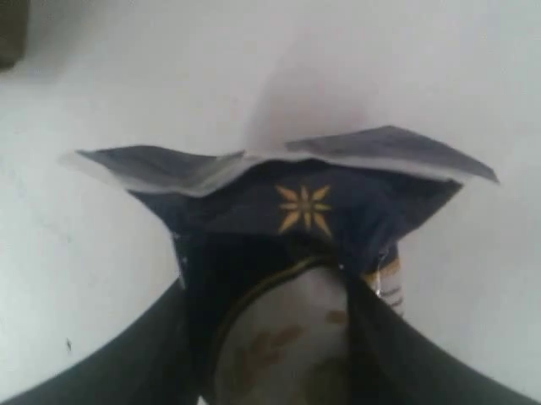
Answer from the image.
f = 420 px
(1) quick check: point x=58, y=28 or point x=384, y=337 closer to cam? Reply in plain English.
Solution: Point x=384, y=337 is nearer.
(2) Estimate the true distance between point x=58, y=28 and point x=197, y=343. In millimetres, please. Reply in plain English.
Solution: approx 106 mm
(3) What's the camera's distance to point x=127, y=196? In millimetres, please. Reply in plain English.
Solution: Roughly 144 mm from the viewpoint.
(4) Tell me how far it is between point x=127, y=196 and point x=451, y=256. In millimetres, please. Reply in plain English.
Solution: 110 mm or so.
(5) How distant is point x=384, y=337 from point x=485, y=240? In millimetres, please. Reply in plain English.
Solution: The distance is about 72 mm.
